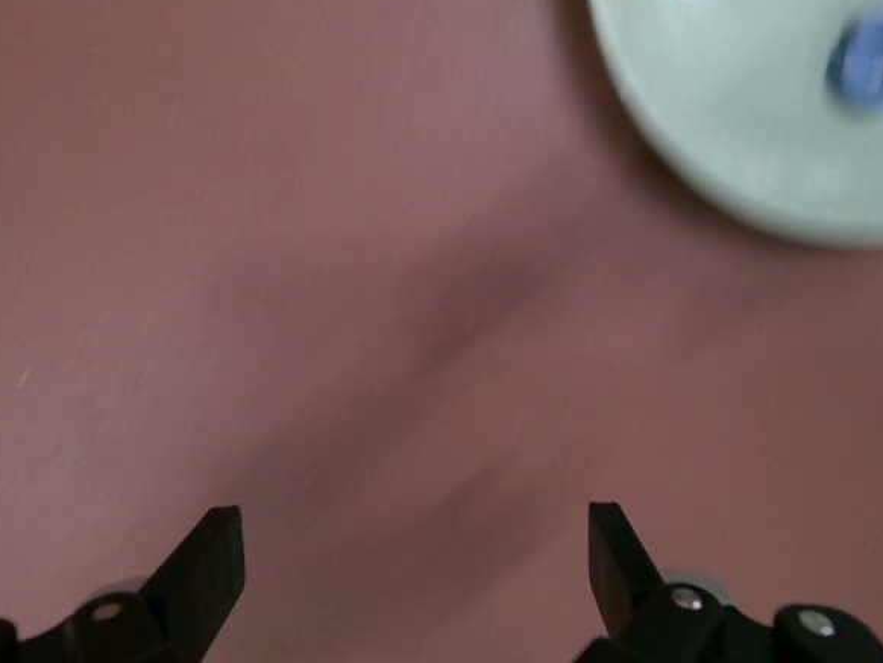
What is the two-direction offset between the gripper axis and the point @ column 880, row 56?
right by 6.3 inches, then up by 5.5 inches
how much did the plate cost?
can't tell from the photo
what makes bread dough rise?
yeast, usually
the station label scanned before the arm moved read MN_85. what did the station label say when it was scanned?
MN_85
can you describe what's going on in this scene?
a gripper's two black fingers are open over a plain reddish-pink surface. a pale green, round dish sits in the top right corner, partly out of view, with a small blue object on it. there's nothing between the fingers.
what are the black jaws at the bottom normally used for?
they're used for gripping and picking things up.
